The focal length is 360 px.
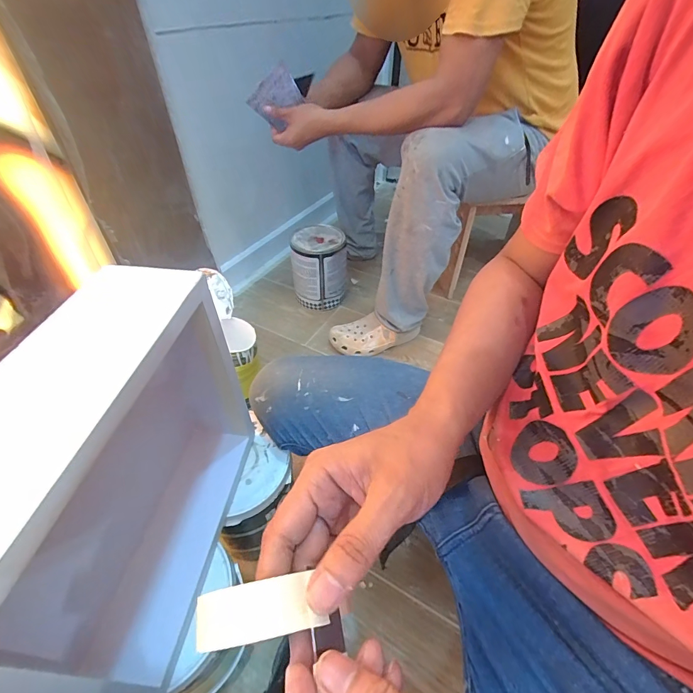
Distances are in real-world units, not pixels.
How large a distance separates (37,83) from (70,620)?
2.570 ft

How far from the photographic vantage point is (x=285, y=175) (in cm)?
122.6

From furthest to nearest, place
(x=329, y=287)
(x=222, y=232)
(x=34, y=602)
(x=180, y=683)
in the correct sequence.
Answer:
(x=222, y=232) → (x=329, y=287) → (x=180, y=683) → (x=34, y=602)

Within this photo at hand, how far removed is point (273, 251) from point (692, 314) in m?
1.265

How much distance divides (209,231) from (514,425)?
1228 mm

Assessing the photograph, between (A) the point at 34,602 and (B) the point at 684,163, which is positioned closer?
(B) the point at 684,163

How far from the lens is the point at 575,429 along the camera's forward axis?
263mm

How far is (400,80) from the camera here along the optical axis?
1.402 m

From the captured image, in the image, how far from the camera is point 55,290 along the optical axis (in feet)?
2.347

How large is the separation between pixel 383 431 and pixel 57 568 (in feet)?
1.093

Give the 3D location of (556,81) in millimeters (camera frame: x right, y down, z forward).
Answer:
(444, -559, 770)

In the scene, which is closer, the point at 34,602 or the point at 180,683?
the point at 34,602

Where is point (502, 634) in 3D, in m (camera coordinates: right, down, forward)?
(0.126, 0.234, 0.296)

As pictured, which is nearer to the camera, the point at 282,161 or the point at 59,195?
the point at 59,195

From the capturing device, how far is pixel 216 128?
33.64 inches

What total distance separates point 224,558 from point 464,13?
888 millimetres

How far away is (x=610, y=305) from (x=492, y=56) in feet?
2.025

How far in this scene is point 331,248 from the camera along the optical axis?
39.84 inches

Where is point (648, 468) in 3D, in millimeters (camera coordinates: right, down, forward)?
(194, 79, 235)

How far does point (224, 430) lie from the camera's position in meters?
0.552

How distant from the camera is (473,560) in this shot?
1.120 feet

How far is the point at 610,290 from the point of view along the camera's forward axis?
0.232m

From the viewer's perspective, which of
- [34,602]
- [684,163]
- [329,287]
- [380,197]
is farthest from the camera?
[380,197]
